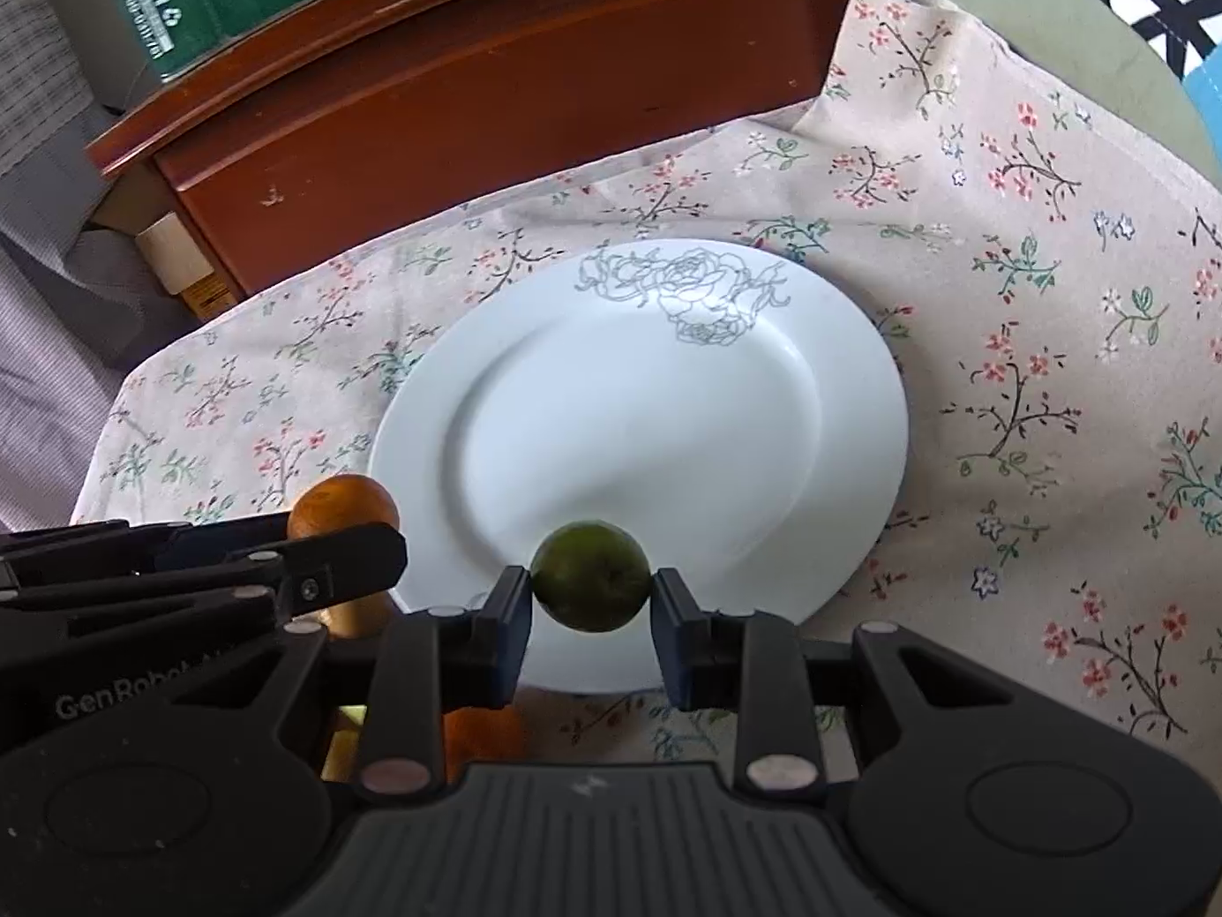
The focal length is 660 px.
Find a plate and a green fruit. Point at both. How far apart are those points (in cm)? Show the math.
Plate: at (707, 398), depth ~ 24.3 cm
Green fruit: at (588, 569), depth ~ 13.5 cm
Difference across the image ~ 6.0 cm
Depth difference = 24.3 - 13.5 = 10.8 cm
Total distance = sqrt(difference across the image**2 + depth difference**2) = sqrt(6.0**2 + 10.8**2) = 12.4 cm
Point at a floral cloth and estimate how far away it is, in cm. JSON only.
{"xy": [1089, 326], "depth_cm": 20.4}
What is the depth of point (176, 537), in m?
0.16
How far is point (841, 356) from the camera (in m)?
0.23
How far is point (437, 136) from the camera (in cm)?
33.6
